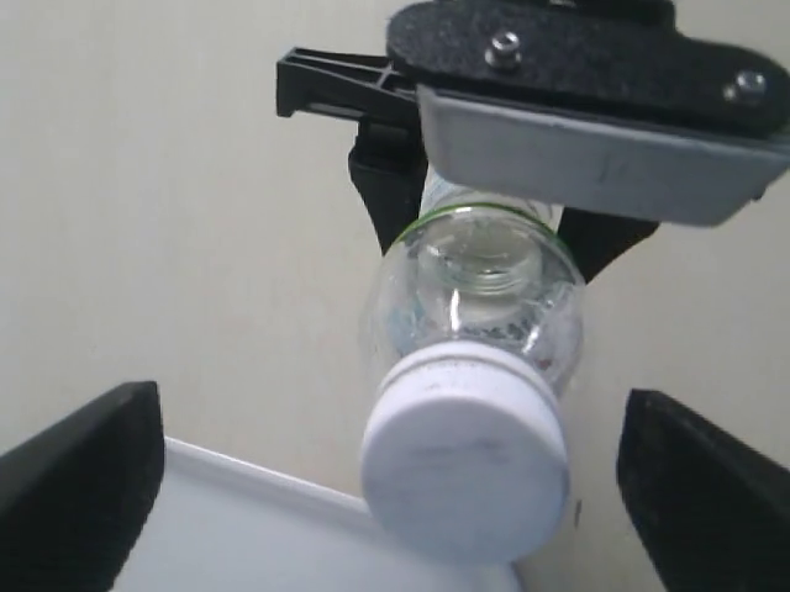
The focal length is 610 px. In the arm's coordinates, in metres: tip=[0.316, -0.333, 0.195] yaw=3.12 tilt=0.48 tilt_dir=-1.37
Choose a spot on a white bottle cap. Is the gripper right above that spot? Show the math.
White bottle cap: at (464, 456)
Spot straight below the gripper: (401, 430)
Error right in the picture: about 0.013 m
Error up in the picture: about -0.001 m
Picture right, in the arm's axes = (cos(yaw), sin(yaw)) = (cos(3.12), sin(3.12)) = (-1.000, 0.022)
Picture up, in the arm's axes = (-sin(yaw), cos(yaw)) = (-0.022, -1.000)
Move = error right * picture right + error up * picture up = 0.013 * (-1.000, 0.022) + (-0.001) * (-0.022, -1.000) = (-0.013, 0.001) m
New position = tip + move = (0.316, -0.333) + (-0.013, 0.001) = (0.303, -0.332) m
Length of the move = sqrt((-0.013)^2 + 0.001^2) = 0.013 m
Lined up (within 0.02 m)? 0.013 < 0.02, so yes
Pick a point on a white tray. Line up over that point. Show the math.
White tray: at (235, 524)
Spot straight below the gripper: (401, 430)
Error right in the picture: about -0.119 m
Error up in the picture: about -0.092 m
Picture right, in the arm's axes = (cos(yaw), sin(yaw)) = (cos(3.12), sin(3.12)) = (-1.000, 0.022)
Picture up, in the arm's axes = (-sin(yaw), cos(yaw)) = (-0.022, -1.000)
Move = error right * picture right + error up * picture up = -0.119 * (-1.000, 0.022) + (-0.092) * (-0.022, -1.000) = (0.121, 0.089) m
New position = tip + move = (0.316, -0.333) + (0.121, 0.089) = (0.437, -0.244) m
Length of the move = sqrt(0.121^2 + 0.089^2) = 0.150 m
Lined up already (within 0.02 m)? 0.150 >= 0.02, so no
